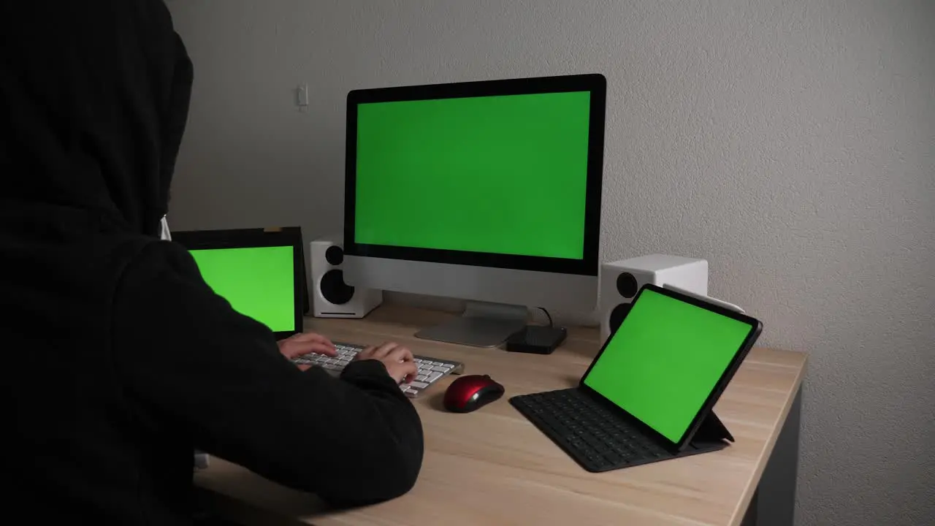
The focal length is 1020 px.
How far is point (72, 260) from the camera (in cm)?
108.1
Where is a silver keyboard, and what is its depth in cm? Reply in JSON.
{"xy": [410, 390], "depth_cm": 151.1}
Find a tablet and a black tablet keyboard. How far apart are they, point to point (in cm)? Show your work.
Tablet: pixel (670, 361), depth: about 140.3 cm
Black tablet keyboard: pixel (588, 429), depth: about 137.5 cm
Offset across the image: about 14.6 cm
Depth offset = 140.3 - 137.5 = 2.8 cm
Distance = sqrt(offset across the image^2 + depth offset^2) = sqrt(14.6^2 + 2.8^2) = 14.9 cm
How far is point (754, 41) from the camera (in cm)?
169.0
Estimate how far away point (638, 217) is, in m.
1.850
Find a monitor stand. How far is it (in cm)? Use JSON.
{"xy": [480, 325], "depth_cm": 187.9}
